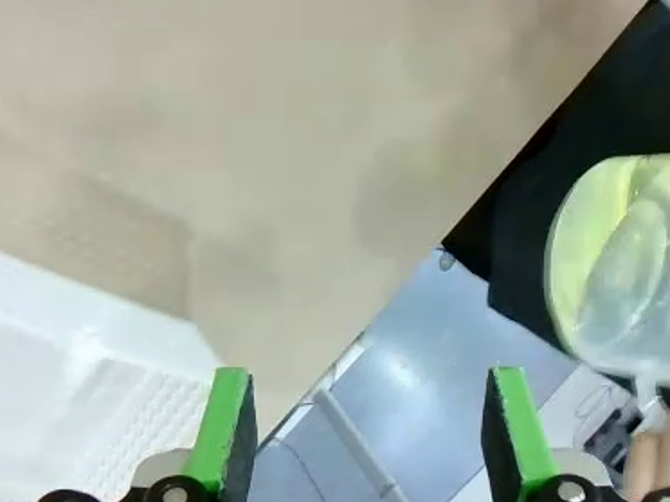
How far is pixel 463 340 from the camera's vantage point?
233.1 centimetres

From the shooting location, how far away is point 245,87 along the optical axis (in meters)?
0.344

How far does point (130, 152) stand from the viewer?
1.082ft

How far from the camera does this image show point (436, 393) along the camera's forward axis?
243.4cm

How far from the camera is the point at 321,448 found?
6.820 feet

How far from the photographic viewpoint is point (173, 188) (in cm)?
35.6

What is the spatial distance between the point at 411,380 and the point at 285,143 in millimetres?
2001

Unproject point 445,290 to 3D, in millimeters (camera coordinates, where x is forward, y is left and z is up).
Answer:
(2091, -359, -129)

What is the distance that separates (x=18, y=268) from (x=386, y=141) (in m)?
0.239

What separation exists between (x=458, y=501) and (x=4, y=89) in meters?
3.369

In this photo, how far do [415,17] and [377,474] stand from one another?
5.217ft

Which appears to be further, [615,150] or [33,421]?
[615,150]

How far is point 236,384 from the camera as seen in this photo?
0.133 m

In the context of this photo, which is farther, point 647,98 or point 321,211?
point 647,98

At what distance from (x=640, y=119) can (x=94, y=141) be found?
40.0 centimetres

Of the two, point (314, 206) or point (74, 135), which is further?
point (314, 206)

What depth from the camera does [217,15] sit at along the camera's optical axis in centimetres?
31.1

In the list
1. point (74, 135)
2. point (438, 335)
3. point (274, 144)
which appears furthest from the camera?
point (438, 335)

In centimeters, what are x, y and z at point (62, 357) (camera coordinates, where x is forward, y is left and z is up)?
(38.1, 17.1, -6.7)

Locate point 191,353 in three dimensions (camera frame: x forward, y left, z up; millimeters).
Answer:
(374, 84, -60)

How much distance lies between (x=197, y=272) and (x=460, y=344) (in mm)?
2033

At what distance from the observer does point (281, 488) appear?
6.841 ft

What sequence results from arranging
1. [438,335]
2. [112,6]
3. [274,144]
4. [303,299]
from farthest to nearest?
[438,335], [303,299], [274,144], [112,6]
